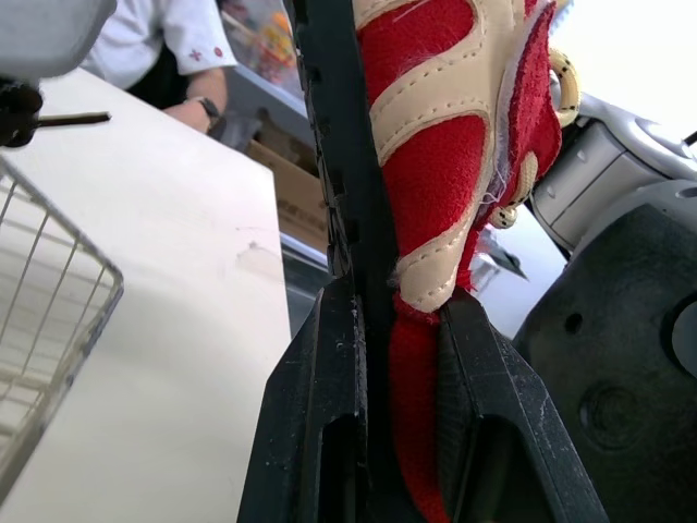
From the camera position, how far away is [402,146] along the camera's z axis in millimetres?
78

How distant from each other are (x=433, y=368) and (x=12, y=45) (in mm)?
92

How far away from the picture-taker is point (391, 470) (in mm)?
79

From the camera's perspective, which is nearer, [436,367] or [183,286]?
[436,367]

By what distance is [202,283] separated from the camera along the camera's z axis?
37.7 centimetres

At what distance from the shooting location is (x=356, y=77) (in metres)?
0.084

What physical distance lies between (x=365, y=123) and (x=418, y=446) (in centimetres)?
6.1

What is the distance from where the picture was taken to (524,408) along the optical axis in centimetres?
6.1

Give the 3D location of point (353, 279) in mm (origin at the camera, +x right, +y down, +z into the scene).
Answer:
(0, 4, 84)

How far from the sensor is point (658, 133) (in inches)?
7.55

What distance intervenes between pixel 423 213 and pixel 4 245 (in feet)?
1.024

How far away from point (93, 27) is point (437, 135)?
7.1cm

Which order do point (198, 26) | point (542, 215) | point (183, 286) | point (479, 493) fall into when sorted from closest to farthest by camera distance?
point (479, 493) < point (542, 215) < point (183, 286) < point (198, 26)

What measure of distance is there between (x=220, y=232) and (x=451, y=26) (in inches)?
16.54

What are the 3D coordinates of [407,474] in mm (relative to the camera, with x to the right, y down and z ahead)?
(10, 39, 77)

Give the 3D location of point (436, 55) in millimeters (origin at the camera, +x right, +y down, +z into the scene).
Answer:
(15, -36, 76)

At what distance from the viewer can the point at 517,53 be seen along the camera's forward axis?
76mm

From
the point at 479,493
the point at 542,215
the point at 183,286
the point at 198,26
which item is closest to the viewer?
the point at 479,493

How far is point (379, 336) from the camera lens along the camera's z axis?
81 mm

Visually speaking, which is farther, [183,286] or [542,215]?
[183,286]

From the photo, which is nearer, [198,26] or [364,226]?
[364,226]

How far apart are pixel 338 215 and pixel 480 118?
3.3 centimetres

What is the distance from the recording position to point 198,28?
38.19 inches
